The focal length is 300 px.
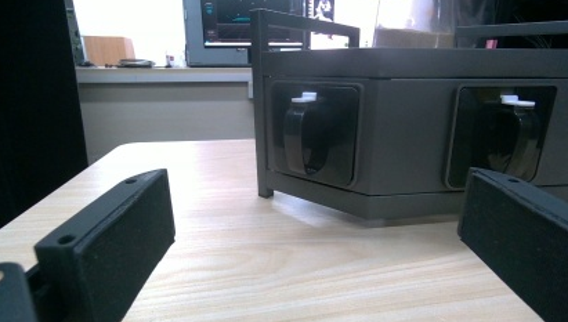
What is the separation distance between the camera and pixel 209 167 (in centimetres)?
41.7

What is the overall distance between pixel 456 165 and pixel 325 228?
0.117 metres

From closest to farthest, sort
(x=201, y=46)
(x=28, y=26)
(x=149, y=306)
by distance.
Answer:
(x=149, y=306), (x=28, y=26), (x=201, y=46)

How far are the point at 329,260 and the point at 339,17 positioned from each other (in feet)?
6.196

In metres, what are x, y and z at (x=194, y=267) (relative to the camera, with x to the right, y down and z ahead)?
(-0.060, 0.071, 0.201)

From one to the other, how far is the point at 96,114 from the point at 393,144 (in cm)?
163.2

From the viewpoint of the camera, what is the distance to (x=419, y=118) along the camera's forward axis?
0.733 ft

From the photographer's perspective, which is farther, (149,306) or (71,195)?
(71,195)

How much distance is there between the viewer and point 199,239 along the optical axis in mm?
235

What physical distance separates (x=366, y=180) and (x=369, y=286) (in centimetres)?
8.1

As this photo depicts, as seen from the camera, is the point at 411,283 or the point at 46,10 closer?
the point at 411,283

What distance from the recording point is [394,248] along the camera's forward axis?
227mm

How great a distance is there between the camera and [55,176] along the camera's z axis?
1.211 metres

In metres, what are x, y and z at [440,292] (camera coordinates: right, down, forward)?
(0.094, 0.079, 0.179)

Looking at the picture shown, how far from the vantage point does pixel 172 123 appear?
5.140 ft

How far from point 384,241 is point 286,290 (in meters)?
0.098

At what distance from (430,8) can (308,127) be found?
157 millimetres

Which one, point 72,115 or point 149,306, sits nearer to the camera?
point 149,306

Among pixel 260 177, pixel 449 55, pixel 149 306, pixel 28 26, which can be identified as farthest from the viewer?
pixel 28 26

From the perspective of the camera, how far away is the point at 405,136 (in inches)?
8.89

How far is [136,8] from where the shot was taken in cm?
278.8

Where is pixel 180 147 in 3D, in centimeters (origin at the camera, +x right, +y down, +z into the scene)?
(-18.5, -2.5, 53.6)

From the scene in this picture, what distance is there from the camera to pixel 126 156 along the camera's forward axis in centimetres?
46.9
